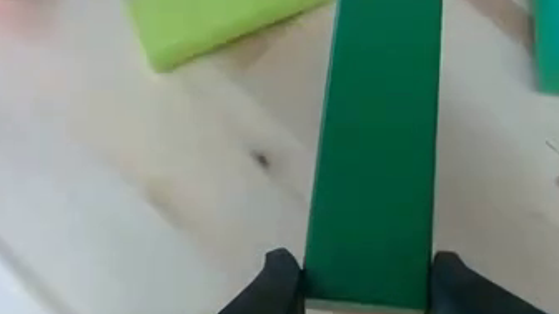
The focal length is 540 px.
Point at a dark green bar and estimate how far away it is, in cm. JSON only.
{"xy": [375, 180], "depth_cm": 11.4}
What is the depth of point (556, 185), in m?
0.171
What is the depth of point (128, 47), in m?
0.181
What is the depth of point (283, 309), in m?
0.079
